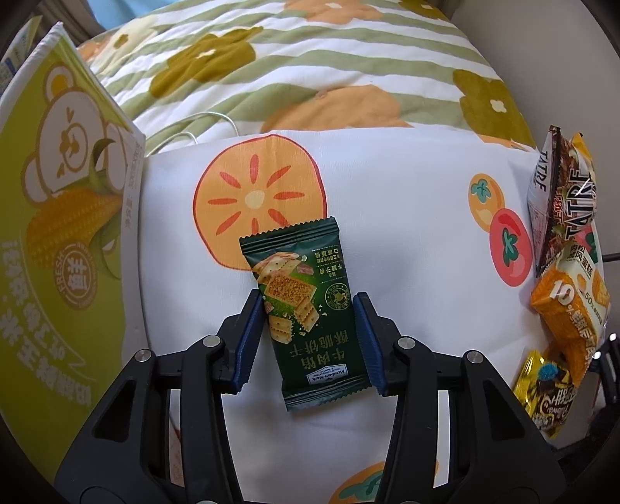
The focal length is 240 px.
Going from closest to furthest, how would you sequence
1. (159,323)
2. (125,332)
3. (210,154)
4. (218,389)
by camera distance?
(218,389) < (125,332) < (159,323) < (210,154)

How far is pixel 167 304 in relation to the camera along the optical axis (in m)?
0.118

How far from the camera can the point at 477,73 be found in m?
0.407

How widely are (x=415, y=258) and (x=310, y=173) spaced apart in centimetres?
8.0

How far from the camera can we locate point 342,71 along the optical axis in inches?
15.11

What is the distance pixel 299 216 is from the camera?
0.132 meters

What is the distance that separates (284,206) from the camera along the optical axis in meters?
0.133

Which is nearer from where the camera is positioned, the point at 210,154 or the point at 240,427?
the point at 240,427

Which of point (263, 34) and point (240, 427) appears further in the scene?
point (263, 34)

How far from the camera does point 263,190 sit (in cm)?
13.4

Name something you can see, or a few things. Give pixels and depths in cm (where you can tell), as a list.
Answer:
- striped quilt (310, 58): 38.5 cm
- white fruit-print cushion (407, 252): 13.2 cm
- dark green cracker packet (306, 310): 11.2 cm
- white cable (219, 114)
- yellow-green corn box (58, 233)

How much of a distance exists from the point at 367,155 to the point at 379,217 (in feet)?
0.140

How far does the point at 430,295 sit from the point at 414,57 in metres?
0.572

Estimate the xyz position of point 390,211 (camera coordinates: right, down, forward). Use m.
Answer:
(0.048, -0.016, 0.137)

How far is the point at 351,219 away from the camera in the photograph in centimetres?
13.4

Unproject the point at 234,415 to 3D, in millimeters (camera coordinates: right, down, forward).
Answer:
(-44, 104, 106)

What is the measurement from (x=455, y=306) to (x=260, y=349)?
0.120 metres

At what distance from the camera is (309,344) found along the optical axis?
109 millimetres
